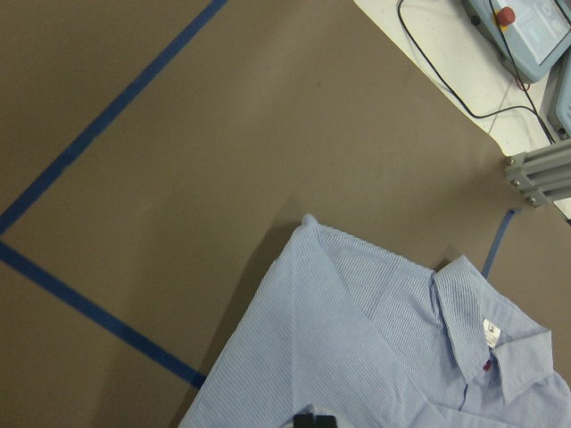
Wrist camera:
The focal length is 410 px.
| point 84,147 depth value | 12.3 inches. |
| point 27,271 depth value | 11.1 inches. |
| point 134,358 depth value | 11.8 inches. |
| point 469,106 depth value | 26.3 inches. |
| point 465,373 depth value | 16.6 inches. |
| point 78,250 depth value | 11.7 inches. |
